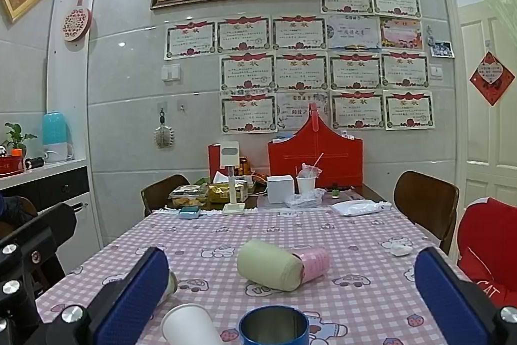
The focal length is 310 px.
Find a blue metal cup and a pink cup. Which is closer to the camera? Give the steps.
Blue metal cup: pixel (273, 333), depth: about 28.0 cm
Pink cup: pixel (315, 259), depth: about 53.5 cm
Comparison: 28.0 < 53.5
Closer to the camera: blue metal cup
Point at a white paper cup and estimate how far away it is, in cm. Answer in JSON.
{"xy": [187, 326], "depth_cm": 31.6}
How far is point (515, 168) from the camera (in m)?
1.847
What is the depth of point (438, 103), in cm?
147.6
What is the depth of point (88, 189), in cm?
148.5
